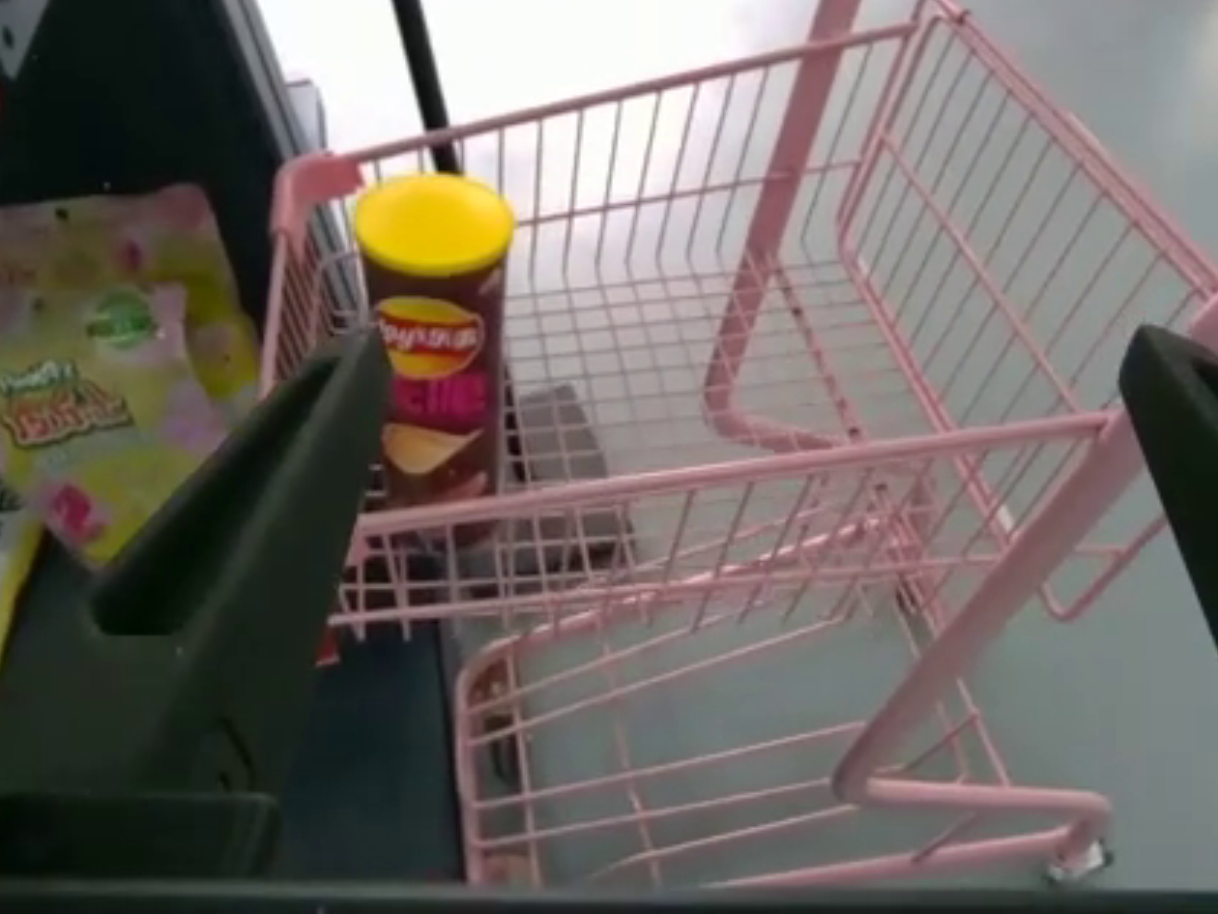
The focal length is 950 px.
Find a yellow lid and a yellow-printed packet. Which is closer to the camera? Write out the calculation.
Yellow lid: pixel (433, 221), depth ≈ 41.0 cm
Yellow-printed packet: pixel (47, 372), depth ≈ 56.2 cm
Compare the depths: 41.0 < 56.2
Answer: yellow lid
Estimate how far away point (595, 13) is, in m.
2.326
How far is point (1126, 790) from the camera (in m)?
1.036
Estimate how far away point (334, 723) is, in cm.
97.9
